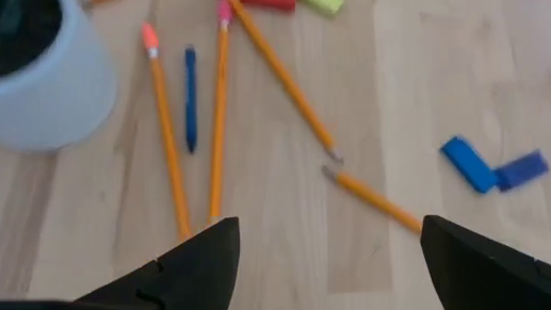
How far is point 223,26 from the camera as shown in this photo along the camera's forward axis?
0.938 ft

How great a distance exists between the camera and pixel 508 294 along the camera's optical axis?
0.064 m

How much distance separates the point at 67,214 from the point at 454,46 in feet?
1.130

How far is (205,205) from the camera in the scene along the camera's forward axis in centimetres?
24.2

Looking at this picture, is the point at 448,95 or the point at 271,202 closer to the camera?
the point at 271,202

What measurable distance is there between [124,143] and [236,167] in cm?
8.1

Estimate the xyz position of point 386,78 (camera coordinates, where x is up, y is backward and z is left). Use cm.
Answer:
(6.6, -29.4, -9.6)

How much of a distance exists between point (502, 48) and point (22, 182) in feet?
1.353

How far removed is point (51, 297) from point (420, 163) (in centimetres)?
27.2

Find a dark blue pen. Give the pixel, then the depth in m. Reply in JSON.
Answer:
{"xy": [190, 96], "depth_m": 0.264}

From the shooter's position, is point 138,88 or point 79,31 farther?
point 138,88

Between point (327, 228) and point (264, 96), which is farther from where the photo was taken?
point (264, 96)

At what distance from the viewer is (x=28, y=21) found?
20.3 centimetres

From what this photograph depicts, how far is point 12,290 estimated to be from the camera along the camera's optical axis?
213 mm

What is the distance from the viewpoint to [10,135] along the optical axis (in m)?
0.226

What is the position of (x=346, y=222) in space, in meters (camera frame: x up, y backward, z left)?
(-0.049, -0.248, -0.053)

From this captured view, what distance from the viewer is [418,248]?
0.806 feet

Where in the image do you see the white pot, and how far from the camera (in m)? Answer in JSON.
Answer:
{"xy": [18, 75], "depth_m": 0.190}

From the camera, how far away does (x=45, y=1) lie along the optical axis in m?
0.208
